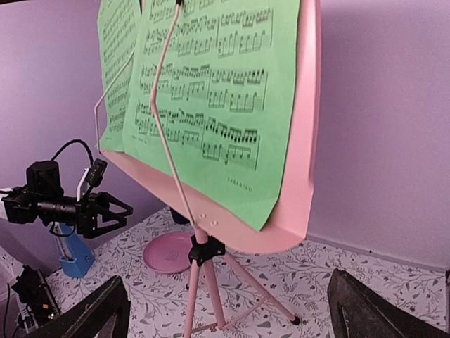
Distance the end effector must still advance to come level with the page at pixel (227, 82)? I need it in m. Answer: Depth-wise, along the approach, the page at pixel (227, 82) lies in front of the fingers by 0.104 m.
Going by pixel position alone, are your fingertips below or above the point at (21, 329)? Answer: In the photo, the fingertips are above the point at (21, 329).
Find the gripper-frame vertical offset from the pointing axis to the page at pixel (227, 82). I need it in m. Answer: The gripper's vertical error to the page at pixel (227, 82), expressed in its own frame, is 0.073 m up.
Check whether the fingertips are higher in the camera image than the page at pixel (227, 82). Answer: No.
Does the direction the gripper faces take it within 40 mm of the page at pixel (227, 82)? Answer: no
